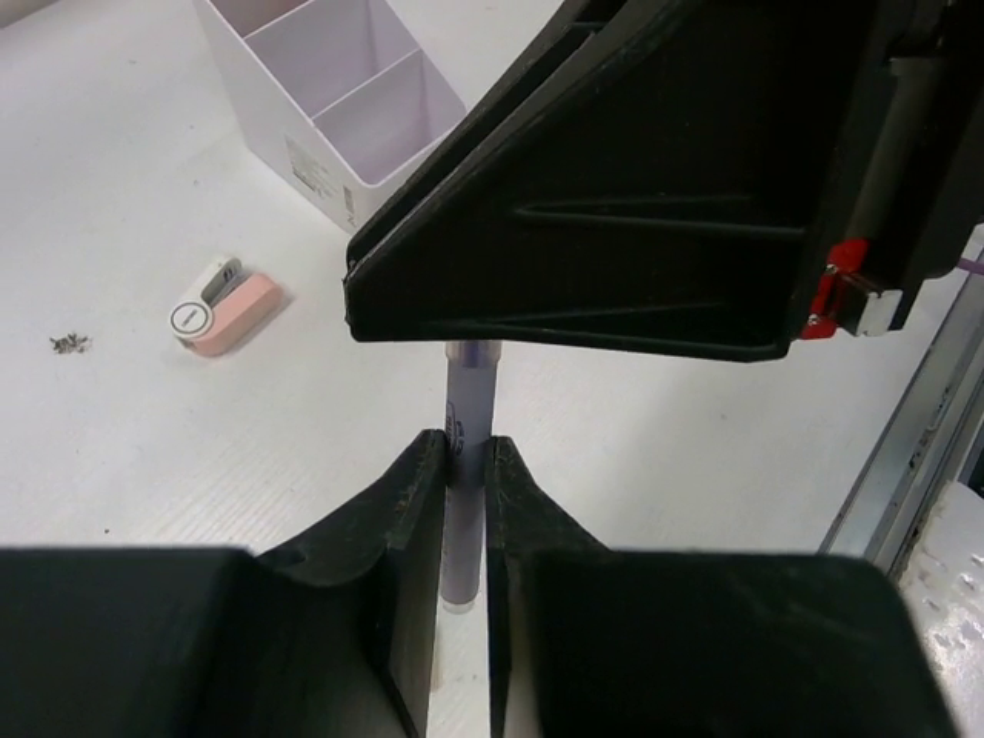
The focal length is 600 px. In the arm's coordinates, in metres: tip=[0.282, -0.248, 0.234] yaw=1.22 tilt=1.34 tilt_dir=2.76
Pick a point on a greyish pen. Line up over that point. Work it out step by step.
Greyish pen: at (466, 385)
Going straight down, the gripper lands at: (463, 446)
Gap right in the image ≈ -0.002 m
Gap up in the image ≈ 0.008 m
Image right, in the arm's axes = (cos(yaw), sin(yaw)) = (cos(1.22), sin(1.22)) = (0.344, 0.939)
Image up, in the arm's axes = (-sin(yaw), cos(yaw)) = (-0.939, 0.344)
Move = gap right * image right + gap up * image up = -0.002 * (0.344, 0.939) + 0.008 * (-0.939, 0.344) = (-0.008, 0.001) m
Goal = tip + move = (0.282, -0.248) + (-0.008, 0.001) = (0.274, -0.247) m
Distance to move = sqrt((-0.008)^2 + 0.001^2) = 0.008 m
Lined up before the move (within 0.02 m)? 0.008 < 0.02, so yes
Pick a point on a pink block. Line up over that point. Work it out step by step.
Pink block: at (231, 312)
Going straight down, the gripper lands at: (463, 446)
Gap right in the image ≈ -0.130 m
Gap up in the image ≈ 0.145 m
Image right, in the arm's axes = (cos(yaw), sin(yaw)) = (cos(1.22), sin(1.22)) = (0.344, 0.939)
Image up, in the arm's axes = (-sin(yaw), cos(yaw)) = (-0.939, 0.344)
Move = gap right * image right + gap up * image up = -0.130 * (0.344, 0.939) + 0.145 * (-0.939, 0.344) = (-0.181, -0.072) m
Goal = tip + move = (0.282, -0.248) + (-0.181, -0.072) = (0.101, -0.320) m
Distance to move = sqrt((-0.181)^2 + (-0.072)^2) = 0.195 m
Lined up before the move (within 0.02 m)? 0.195 >= 0.02, so no
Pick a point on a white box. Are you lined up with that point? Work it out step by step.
White box: at (315, 169)
Going straight down, the gripper lands at: (463, 446)
Gap right in the image ≈ -0.087 m
Gap up in the image ≈ 0.237 m
Image right, in the arm's axes = (cos(yaw), sin(yaw)) = (cos(1.22), sin(1.22)) = (0.344, 0.939)
Image up, in the arm's axes = (-sin(yaw), cos(yaw)) = (-0.939, 0.344)
Move = gap right * image right + gap up * image up = -0.087 * (0.344, 0.939) + 0.237 * (-0.939, 0.344) = (-0.252, 0.000) m
Goal = tip + move = (0.282, -0.248) + (-0.252, 0.000) = (0.030, -0.248) m
Distance to move = sqrt((-0.252)^2 + 0.000^2) = 0.252 m
Lined up (within 0.02 m)? 0.252 >= 0.02, so no
